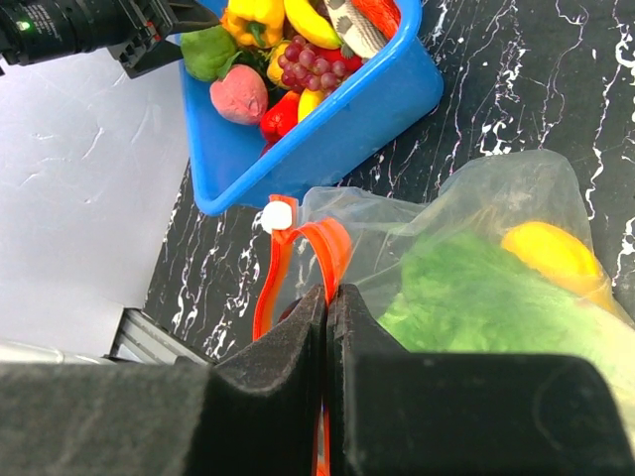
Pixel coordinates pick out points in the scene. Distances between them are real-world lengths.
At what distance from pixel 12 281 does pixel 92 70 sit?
34.8cm

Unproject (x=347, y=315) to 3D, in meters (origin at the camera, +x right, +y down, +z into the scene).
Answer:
(0.008, 0.020, 0.108)

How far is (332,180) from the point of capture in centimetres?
51.3

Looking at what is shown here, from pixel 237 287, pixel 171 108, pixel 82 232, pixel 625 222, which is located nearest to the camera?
pixel 625 222

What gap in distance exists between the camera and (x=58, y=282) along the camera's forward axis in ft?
2.397

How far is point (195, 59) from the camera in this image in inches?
21.90

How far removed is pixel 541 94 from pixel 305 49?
28.3 centimetres

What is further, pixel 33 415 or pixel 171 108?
pixel 171 108

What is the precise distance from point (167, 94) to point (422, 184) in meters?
0.547

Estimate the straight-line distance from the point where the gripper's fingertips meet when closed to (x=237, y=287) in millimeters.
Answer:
486

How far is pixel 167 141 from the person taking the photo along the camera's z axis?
80.5 centimetres

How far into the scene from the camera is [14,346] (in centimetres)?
44.6

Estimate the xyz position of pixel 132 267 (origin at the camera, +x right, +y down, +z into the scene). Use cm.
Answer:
(-33.3, 5.3, 80.6)

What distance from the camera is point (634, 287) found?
0.297 m

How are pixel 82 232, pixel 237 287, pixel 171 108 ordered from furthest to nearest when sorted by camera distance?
pixel 171 108 → pixel 82 232 → pixel 237 287

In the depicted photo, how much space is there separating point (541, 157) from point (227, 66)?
0.392 meters

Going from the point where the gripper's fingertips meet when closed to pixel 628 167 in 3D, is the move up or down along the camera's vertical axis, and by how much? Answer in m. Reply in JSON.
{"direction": "up", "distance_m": 0.075}

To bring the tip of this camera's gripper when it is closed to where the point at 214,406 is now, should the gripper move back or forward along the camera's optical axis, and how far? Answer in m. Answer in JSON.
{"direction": "back", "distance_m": 0.117}

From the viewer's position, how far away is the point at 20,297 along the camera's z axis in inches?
27.54

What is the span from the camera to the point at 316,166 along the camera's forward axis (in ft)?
1.526

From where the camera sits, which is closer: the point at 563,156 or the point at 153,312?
the point at 563,156

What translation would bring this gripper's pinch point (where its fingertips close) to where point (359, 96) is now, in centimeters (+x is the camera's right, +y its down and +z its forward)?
(3.4, -14.5, 23.5)

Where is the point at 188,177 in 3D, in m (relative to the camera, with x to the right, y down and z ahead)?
(-0.229, -0.109, 0.790)

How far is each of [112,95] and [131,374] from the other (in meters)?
0.805

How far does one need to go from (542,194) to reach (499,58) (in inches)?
6.36

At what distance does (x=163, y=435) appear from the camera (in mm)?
31

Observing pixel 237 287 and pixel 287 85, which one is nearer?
pixel 287 85
